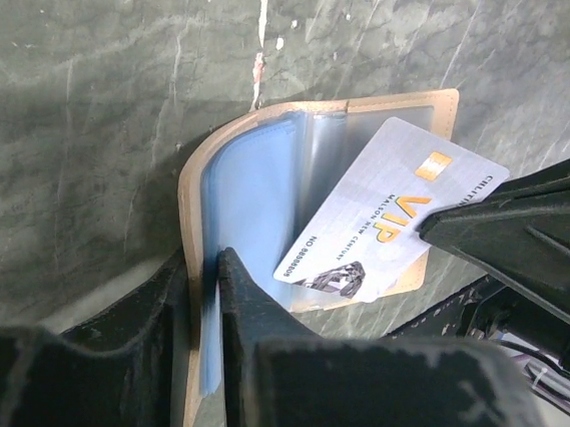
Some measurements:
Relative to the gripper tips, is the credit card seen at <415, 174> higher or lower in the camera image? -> Higher
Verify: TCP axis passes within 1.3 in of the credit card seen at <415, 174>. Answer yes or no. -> No
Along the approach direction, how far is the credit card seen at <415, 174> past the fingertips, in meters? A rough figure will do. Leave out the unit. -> 0.03
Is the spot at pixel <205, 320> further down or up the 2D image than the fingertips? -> Down
